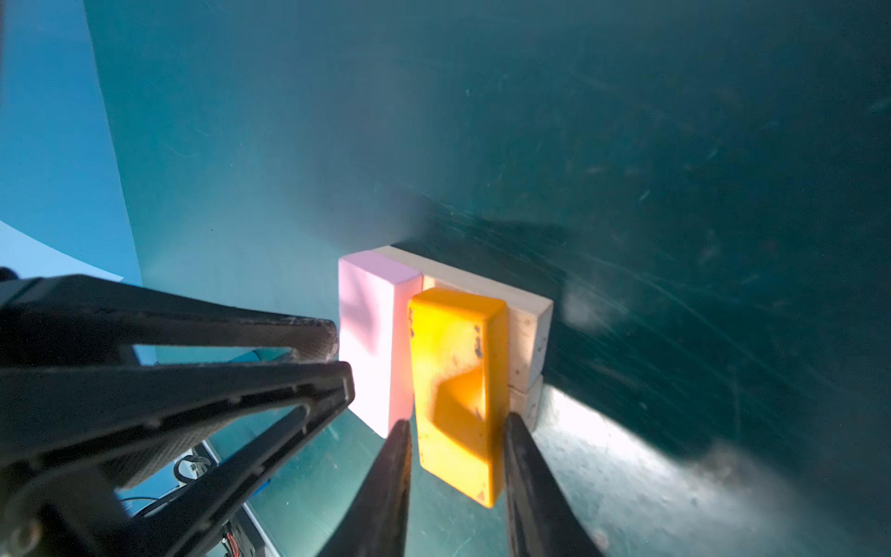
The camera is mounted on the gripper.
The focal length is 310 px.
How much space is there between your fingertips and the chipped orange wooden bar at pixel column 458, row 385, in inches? 0.7 in
